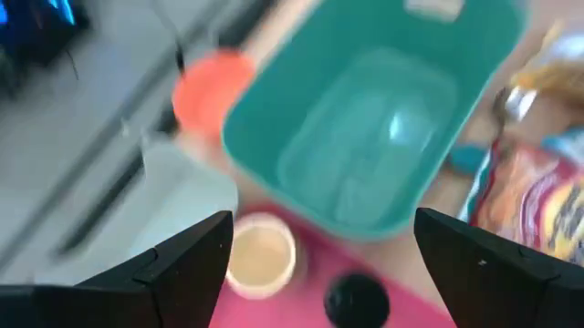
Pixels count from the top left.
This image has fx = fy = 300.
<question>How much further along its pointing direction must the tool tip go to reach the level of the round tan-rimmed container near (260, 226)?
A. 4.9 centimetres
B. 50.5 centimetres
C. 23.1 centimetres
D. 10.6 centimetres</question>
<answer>D</answer>
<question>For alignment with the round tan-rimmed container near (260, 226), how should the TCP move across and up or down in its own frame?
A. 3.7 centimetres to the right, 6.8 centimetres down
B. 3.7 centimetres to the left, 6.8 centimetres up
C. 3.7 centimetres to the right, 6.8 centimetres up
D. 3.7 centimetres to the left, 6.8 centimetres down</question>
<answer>D</answer>
